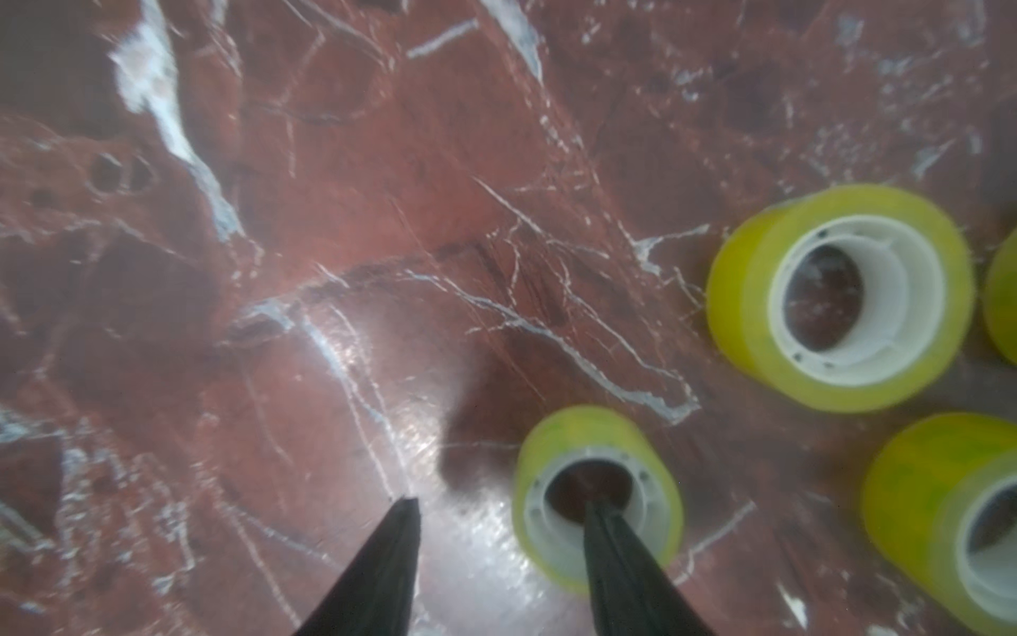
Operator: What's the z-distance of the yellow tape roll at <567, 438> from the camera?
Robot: 0.095 m
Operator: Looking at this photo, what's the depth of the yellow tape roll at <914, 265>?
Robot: 0.080 m
